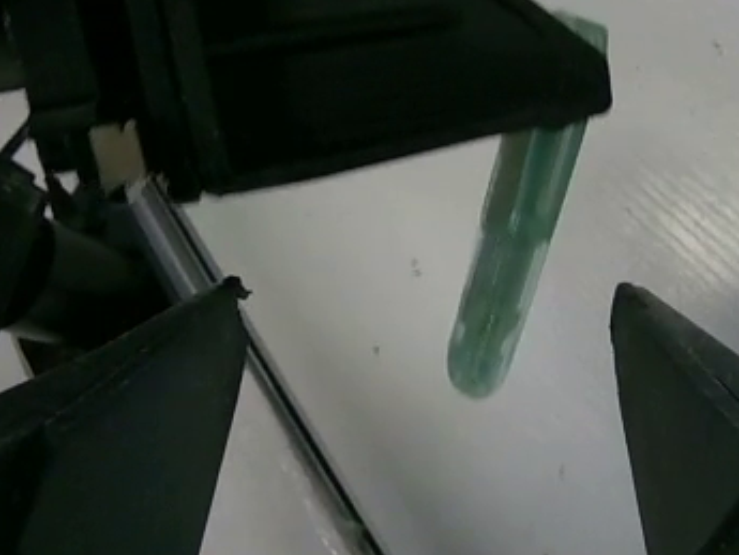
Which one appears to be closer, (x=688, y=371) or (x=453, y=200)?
(x=688, y=371)

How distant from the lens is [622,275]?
1.045 feet

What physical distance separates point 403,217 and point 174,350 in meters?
0.28

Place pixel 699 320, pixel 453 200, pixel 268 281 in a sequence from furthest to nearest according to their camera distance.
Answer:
1. pixel 268 281
2. pixel 453 200
3. pixel 699 320

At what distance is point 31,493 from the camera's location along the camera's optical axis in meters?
0.08

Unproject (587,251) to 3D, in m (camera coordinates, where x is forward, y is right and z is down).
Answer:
(0.331, 0.088, -0.010)

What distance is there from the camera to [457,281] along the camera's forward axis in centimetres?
36.6

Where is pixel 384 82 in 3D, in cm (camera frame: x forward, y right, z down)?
(14.5, 0.3, -3.4)

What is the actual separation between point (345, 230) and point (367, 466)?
114 millimetres

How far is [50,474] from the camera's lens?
3.36 inches

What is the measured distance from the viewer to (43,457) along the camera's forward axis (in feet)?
0.28

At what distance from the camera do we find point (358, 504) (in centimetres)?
36.4

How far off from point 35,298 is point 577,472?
0.902 ft

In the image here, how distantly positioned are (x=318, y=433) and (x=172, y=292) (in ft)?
0.42

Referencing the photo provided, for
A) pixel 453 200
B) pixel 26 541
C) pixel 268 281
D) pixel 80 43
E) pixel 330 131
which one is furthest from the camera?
pixel 268 281

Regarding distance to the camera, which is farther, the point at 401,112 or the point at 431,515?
the point at 431,515

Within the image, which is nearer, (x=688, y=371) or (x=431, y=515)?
(x=688, y=371)

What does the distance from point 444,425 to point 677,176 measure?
137mm

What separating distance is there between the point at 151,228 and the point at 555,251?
0.827ft

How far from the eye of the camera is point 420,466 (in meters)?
0.35

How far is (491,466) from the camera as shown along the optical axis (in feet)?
1.08

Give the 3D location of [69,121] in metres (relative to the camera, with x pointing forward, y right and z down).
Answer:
(0.124, -0.043, -0.023)

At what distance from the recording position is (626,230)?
1.059ft
